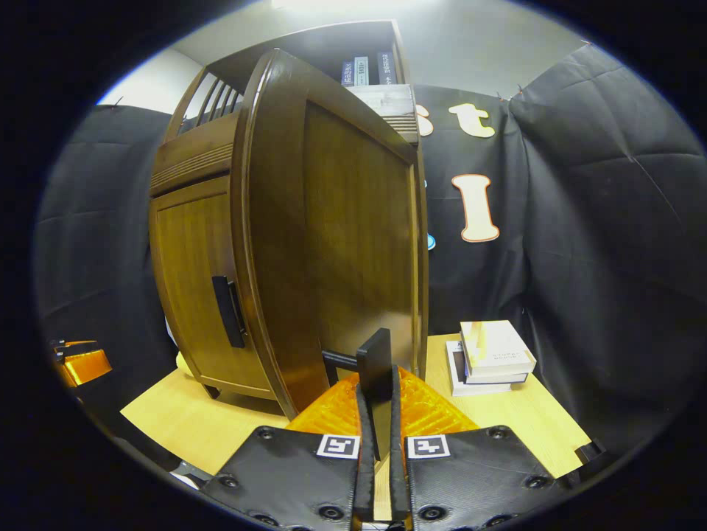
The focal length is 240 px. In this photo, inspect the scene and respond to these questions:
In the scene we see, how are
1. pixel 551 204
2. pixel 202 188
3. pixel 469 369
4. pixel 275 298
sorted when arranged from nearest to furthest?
pixel 275 298
pixel 202 188
pixel 469 369
pixel 551 204

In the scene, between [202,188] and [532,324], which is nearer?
[202,188]

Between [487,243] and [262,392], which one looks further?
[487,243]

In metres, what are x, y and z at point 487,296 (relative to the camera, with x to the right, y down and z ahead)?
(0.593, 0.157, 0.916)

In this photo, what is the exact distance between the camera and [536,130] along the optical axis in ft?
2.057

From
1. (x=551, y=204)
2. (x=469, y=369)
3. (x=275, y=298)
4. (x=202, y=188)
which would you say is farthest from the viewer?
(x=551, y=204)

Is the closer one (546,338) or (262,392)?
(262,392)

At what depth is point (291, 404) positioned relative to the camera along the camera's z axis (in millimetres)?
120

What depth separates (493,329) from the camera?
625 mm

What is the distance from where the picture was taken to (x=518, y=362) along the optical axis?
420mm

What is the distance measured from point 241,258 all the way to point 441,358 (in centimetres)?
76.9

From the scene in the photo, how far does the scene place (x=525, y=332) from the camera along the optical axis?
845mm

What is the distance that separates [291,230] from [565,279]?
3.188ft

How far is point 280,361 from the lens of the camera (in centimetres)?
11.6

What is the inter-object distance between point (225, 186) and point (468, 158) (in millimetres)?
965

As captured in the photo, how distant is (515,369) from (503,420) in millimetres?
152

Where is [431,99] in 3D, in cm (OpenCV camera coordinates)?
(35.3, -95.3, 85.3)

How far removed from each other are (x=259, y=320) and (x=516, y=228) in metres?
1.080

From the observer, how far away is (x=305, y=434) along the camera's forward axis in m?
0.063

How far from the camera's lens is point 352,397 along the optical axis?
0.325 feet

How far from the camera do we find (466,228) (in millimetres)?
885

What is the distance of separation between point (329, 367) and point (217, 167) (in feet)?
1.321

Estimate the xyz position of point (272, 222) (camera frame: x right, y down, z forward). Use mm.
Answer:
(-40, -24, 110)
